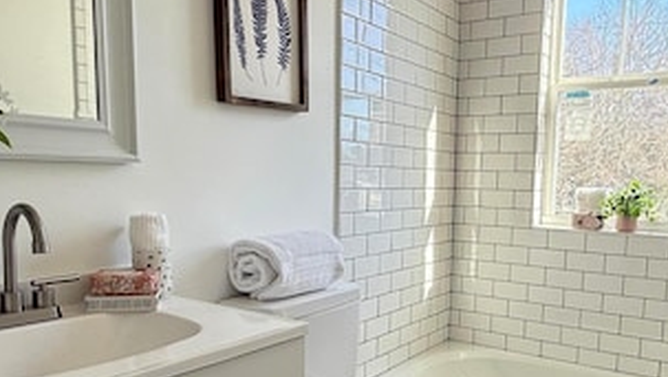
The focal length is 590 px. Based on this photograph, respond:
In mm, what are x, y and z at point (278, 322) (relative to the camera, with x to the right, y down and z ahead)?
(-107, 281, 1230)

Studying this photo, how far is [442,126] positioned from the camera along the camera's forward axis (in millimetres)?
2669

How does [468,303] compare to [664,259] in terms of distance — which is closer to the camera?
[664,259]

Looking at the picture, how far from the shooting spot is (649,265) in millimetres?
2229

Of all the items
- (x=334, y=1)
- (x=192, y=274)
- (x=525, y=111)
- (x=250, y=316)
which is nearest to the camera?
(x=250, y=316)

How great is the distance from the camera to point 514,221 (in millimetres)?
2595

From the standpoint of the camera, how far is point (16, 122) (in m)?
1.31

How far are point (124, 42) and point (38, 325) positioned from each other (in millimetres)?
667

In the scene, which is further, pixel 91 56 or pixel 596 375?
pixel 596 375

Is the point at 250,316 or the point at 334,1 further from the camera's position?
the point at 334,1

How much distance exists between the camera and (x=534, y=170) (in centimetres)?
254

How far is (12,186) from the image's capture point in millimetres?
1322

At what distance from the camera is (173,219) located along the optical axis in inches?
63.1

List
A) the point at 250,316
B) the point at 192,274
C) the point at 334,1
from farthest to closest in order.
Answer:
the point at 334,1 > the point at 192,274 > the point at 250,316

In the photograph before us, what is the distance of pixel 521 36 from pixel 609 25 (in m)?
0.37

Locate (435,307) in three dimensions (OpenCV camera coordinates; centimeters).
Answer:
(48, 56, 269)

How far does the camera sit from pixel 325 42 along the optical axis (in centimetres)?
205

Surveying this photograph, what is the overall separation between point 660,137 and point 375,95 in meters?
1.18

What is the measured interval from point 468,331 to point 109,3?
2.03 meters

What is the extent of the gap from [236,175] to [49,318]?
0.65 m

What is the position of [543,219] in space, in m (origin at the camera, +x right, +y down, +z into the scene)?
(0.96, 0.14, 2.60)

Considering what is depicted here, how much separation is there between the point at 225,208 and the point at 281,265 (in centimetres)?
25

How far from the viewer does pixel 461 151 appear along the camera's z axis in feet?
9.06
